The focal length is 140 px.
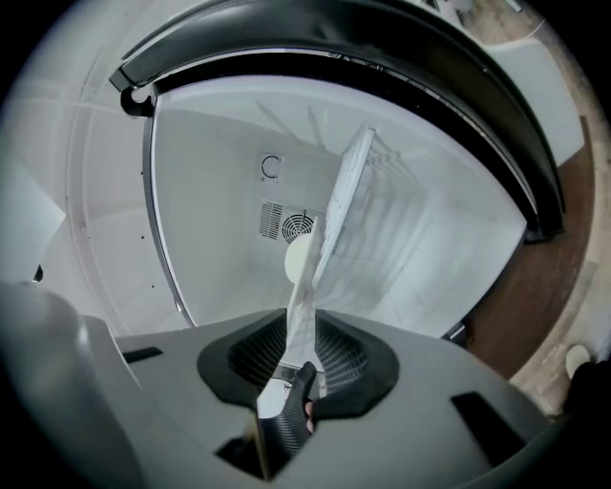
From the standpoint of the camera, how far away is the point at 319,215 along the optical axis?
0.301 metres

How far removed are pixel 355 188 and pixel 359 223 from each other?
0.210 meters

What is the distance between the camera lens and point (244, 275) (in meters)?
0.376

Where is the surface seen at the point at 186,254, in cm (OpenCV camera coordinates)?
(-17.5, 1.9, 17.9)

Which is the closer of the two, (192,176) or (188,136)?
(188,136)

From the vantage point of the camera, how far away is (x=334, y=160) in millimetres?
249

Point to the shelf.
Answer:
(335,215)

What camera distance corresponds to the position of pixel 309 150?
0.783ft

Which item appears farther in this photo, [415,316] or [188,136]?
[415,316]

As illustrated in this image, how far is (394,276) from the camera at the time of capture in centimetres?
30.2

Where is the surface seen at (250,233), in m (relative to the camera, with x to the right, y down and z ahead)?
(-0.135, -0.020, 0.348)

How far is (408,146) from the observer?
0.085m

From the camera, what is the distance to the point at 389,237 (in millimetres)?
300

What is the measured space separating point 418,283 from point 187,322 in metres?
0.471

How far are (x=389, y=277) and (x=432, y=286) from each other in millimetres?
129

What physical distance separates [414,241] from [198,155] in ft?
1.323

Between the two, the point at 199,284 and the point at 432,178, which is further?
the point at 199,284

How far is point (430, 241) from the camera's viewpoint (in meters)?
0.222
